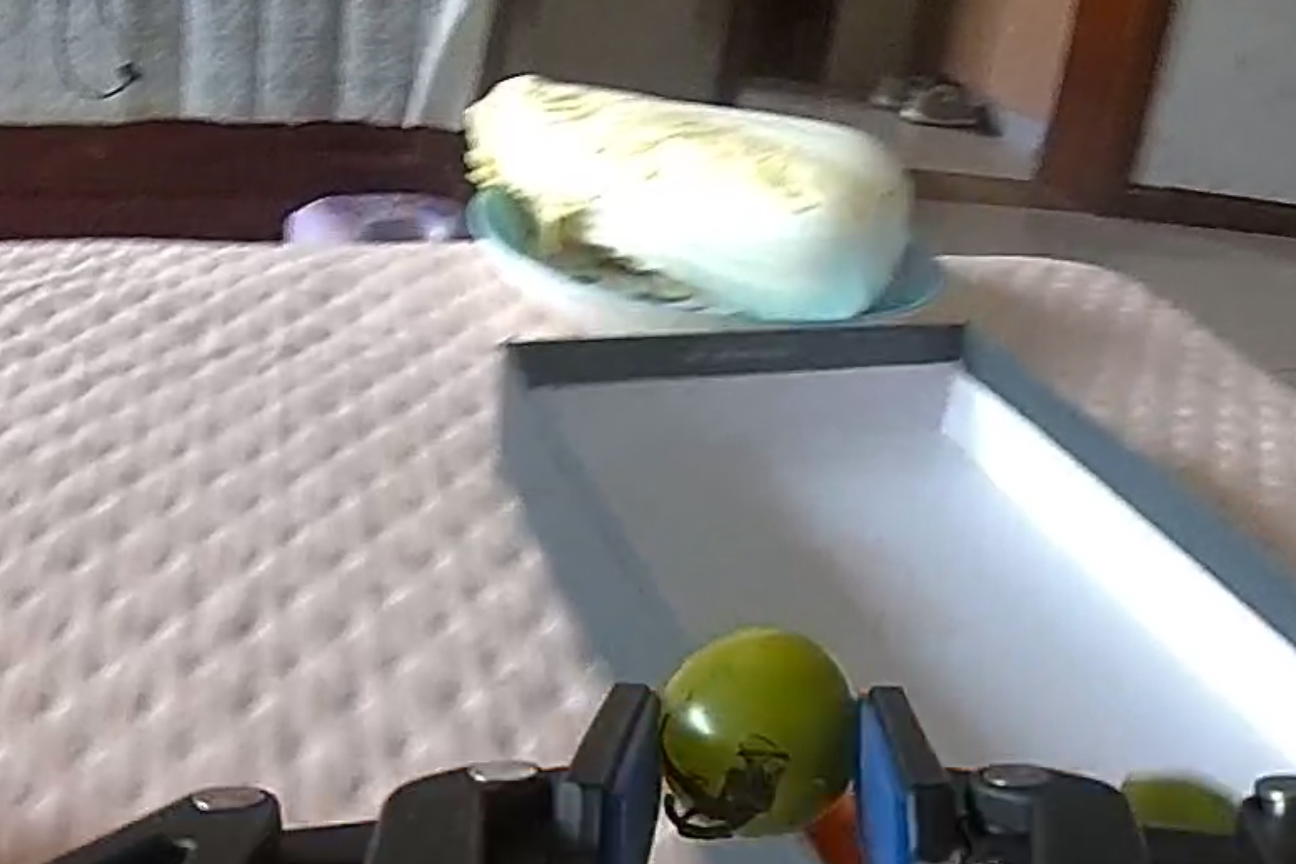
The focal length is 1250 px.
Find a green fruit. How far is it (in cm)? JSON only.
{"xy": [758, 708], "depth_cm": 14.7}
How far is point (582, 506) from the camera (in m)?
0.310
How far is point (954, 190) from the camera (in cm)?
282.5
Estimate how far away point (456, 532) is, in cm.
35.9
